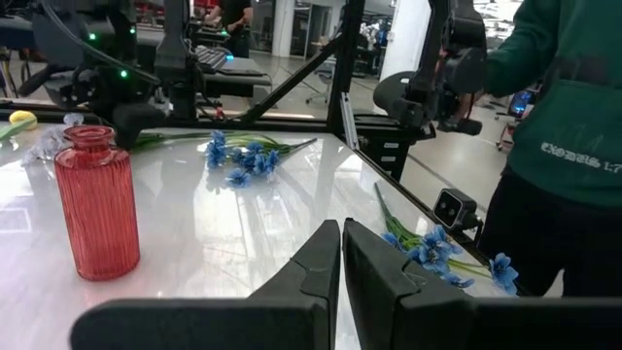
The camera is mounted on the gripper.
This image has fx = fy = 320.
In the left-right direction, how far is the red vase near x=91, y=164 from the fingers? Something like 18 centimeters to the left.
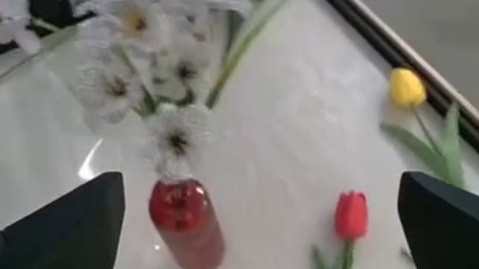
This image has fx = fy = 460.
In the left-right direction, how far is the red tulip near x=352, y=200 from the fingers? Something like 11 centimeters to the right.
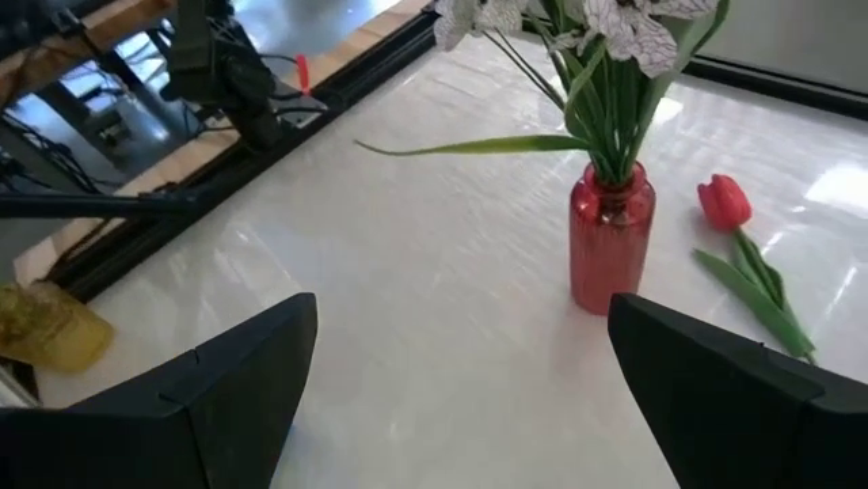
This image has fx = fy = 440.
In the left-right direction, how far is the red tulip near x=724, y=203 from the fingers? Something like 22 centimeters to the right.
